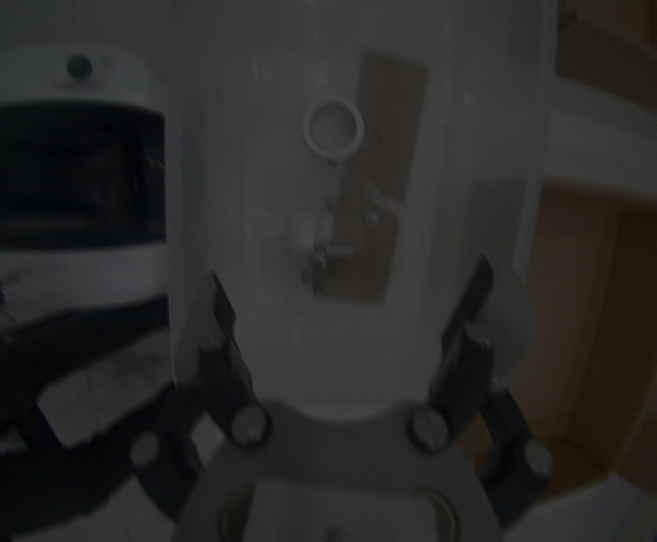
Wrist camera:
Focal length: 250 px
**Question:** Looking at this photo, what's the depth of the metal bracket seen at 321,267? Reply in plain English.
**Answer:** The distance between the lens and the metal bracket seen at 321,267 is 21.8 cm.

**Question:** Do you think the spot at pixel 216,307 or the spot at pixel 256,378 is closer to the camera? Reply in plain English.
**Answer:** Comparing how far the spot at pixel 216,307 and the spot at pixel 256,378 are from the camera, the nearer is the spot at pixel 216,307.

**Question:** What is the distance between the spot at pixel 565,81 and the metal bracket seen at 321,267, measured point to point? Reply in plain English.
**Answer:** From the spot at pixel 565,81 to the metal bracket seen at 321,267 it is 30.5 cm.

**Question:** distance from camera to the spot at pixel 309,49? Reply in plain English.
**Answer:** The distance from the camera to the spot at pixel 309,49 is 19.3 cm.

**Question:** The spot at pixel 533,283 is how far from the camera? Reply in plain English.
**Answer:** From the lens, the spot at pixel 533,283 is about 25.6 cm away.

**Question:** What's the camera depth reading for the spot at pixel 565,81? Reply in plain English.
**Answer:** The range from the camera to the spot at pixel 565,81 is 23.0 cm.

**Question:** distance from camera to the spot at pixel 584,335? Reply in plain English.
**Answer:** The camera sees the spot at pixel 584,335 at a depth of 28.2 cm.

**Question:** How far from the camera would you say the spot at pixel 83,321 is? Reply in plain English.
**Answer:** As far as I can tell, the spot at pixel 83,321 is 53.5 cm from the camera.

